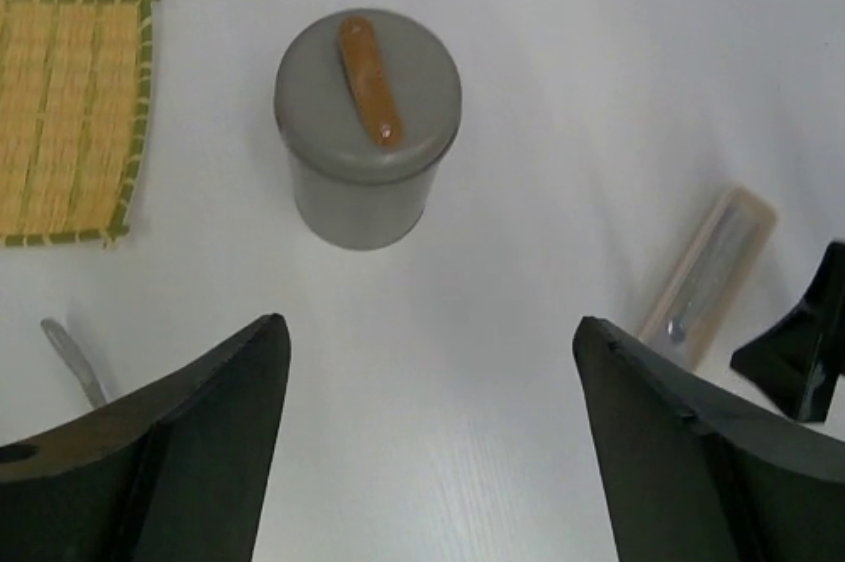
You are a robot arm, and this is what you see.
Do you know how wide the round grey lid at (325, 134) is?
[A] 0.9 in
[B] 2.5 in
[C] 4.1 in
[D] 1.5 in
[C]
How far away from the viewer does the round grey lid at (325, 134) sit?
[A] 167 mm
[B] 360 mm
[B]
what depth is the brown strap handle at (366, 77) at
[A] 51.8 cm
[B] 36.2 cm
[B]
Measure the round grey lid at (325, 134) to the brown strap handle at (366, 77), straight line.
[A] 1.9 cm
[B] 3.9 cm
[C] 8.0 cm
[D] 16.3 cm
[B]
